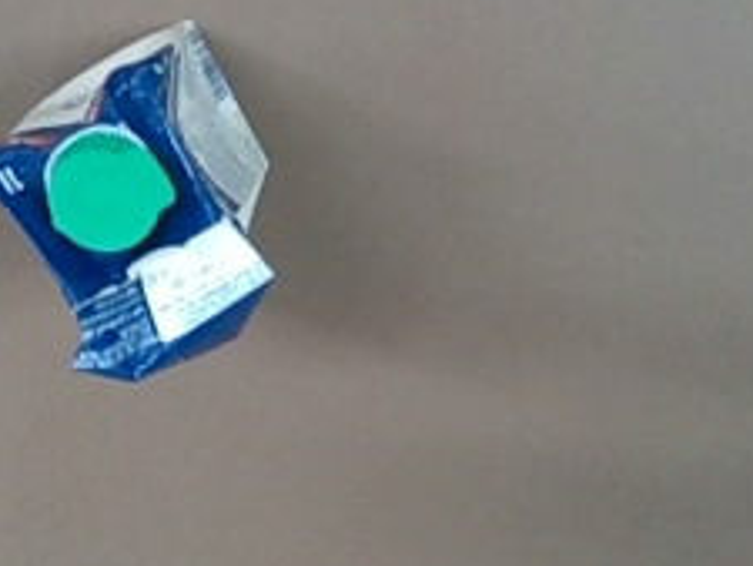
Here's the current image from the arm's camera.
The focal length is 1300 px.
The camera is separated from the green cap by 35.2 centimeters.
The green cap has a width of 3.4 centimeters.
